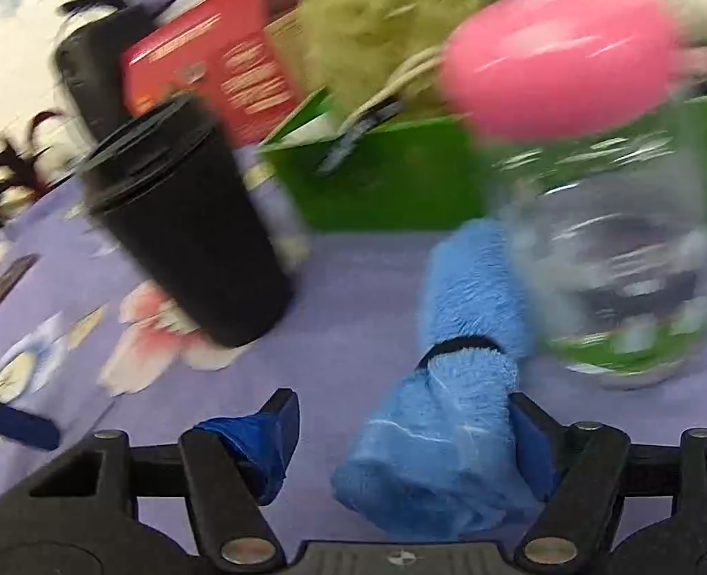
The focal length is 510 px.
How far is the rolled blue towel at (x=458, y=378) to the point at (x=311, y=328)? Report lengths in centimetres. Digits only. 13.7
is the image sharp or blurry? Somewhat blurry, looks like motion blur
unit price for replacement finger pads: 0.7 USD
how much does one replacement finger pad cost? One replacement finger pad costs 0.7 USD.
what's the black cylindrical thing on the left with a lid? It looks like a black tumbler or travel cup.
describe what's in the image A gripper is reaching around a blue towel tied with a black band on a purple floral tablecloth, with a black cup, a clear jar with a pink lid and a green box nearby.
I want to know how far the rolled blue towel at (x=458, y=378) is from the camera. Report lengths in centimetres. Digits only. 13.4
